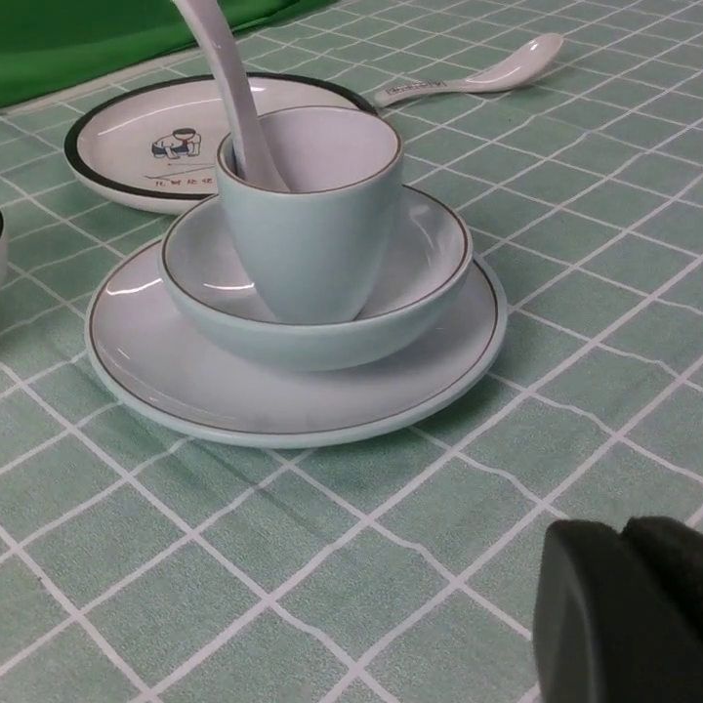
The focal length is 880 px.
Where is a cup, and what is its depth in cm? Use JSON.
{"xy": [309, 232], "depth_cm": 32.7}
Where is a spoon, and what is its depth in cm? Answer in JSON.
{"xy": [517, 69], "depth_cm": 60.6}
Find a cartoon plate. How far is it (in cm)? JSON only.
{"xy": [144, 140], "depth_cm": 56.5}
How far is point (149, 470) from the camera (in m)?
0.333
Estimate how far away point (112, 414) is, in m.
0.361
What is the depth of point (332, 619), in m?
0.275
